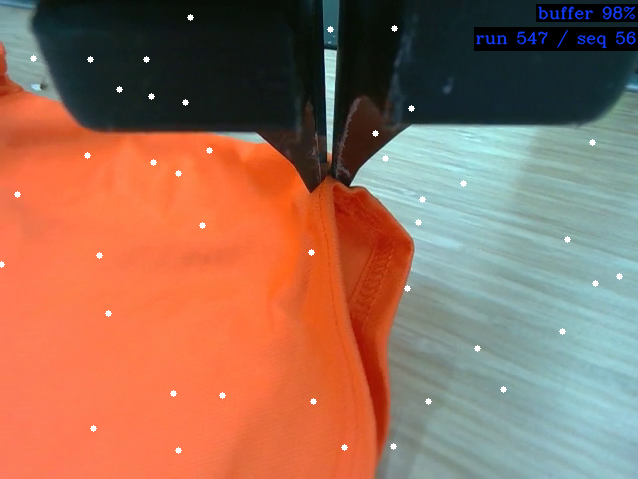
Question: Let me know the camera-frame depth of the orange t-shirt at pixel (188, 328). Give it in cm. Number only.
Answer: 20.2

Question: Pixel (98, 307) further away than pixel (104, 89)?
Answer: Yes.

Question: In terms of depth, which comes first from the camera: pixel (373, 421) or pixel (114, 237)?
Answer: pixel (373, 421)

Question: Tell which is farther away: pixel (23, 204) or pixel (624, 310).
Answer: pixel (23, 204)

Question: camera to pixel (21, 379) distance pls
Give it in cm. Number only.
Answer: 20.5

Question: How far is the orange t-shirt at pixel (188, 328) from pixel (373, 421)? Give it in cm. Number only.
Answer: 10.4

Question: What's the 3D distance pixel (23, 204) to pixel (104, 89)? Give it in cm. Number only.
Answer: 30.0

